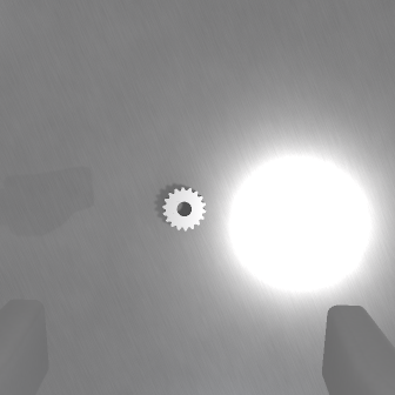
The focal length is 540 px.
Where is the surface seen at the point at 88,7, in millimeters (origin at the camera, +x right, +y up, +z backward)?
(-70, 121, -353)

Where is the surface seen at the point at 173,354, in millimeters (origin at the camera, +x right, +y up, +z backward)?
(-16, -107, -365)

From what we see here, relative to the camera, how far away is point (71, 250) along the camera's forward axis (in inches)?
14.14

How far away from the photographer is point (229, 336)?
36.6cm

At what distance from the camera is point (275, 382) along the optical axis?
0.368 metres

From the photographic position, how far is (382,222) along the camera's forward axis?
0.367 metres

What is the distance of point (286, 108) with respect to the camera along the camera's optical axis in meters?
0.361

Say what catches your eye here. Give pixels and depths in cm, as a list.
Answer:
- gear [184,218]: 34.3 cm

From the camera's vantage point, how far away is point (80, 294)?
361 mm

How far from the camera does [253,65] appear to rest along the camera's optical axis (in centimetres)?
35.9

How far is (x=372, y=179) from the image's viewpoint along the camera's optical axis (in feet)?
1.199
